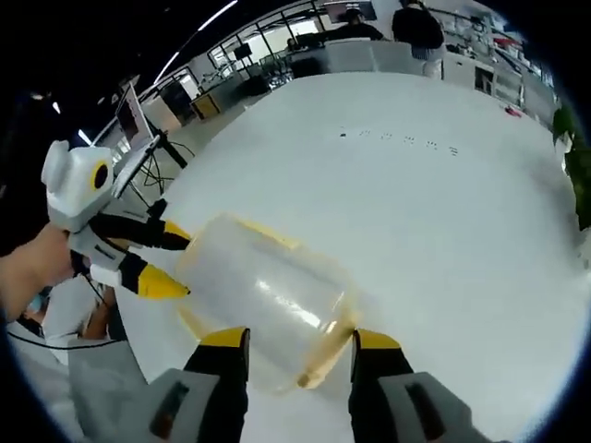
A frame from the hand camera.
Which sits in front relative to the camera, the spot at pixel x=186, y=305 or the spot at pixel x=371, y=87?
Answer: spot at pixel x=186, y=305
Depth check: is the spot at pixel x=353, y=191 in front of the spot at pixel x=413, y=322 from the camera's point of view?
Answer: No.
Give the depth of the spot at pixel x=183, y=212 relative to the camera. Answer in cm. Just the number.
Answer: 38.8
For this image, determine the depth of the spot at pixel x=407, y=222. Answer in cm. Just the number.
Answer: 20.3
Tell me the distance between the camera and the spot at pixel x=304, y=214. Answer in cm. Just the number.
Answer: 26.1
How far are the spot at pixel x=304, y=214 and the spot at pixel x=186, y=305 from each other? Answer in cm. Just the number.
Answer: 22.1
